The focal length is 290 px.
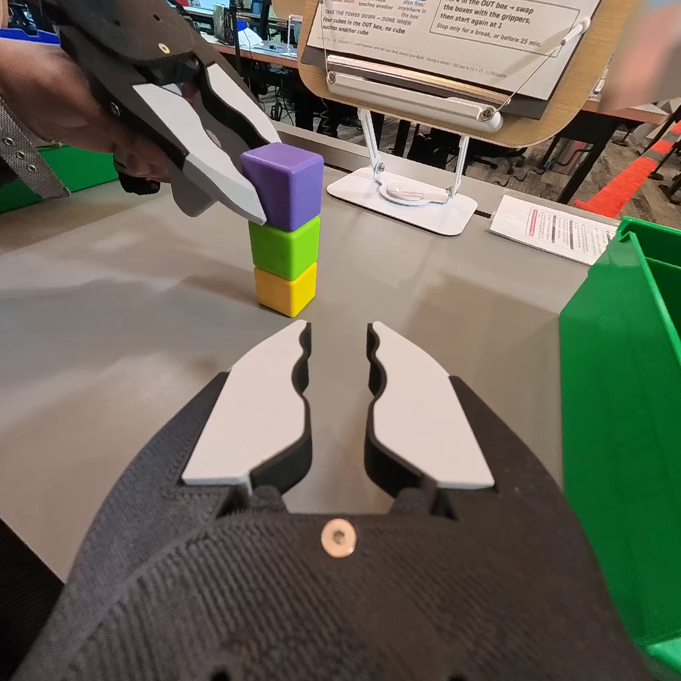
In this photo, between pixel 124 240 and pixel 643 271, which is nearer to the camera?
pixel 643 271

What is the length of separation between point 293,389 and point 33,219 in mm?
439

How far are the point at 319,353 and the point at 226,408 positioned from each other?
6.40 inches

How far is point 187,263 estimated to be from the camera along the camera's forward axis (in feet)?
1.00

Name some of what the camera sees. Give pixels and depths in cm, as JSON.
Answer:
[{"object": "clipboard-style document holder", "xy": [442, 92], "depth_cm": 30.6}]

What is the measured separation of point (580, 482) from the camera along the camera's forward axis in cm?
17.4

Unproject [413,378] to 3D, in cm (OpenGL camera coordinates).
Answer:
(2.4, -1.3, -9.4)

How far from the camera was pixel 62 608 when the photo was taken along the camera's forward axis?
1.77 inches

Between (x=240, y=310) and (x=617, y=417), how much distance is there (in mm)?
281

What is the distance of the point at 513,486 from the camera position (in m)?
0.06

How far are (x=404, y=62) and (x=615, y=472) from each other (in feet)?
1.35

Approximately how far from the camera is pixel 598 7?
0.817 ft

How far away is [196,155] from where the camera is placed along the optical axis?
0.554 ft

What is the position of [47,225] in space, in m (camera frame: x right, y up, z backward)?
(-0.329, 0.129, -0.321)

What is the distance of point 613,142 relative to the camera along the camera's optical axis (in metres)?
4.45

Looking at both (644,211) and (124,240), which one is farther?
(644,211)

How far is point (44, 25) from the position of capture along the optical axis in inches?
88.76

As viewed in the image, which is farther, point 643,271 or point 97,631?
point 643,271
